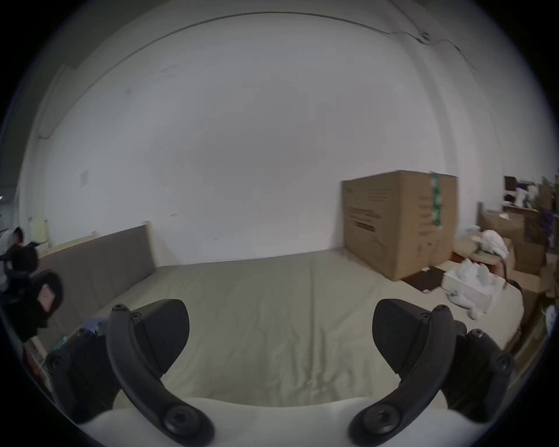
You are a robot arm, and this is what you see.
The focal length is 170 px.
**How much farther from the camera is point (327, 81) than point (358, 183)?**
13.0 cm

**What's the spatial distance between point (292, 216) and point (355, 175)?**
57.2 cm

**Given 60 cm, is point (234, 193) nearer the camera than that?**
no

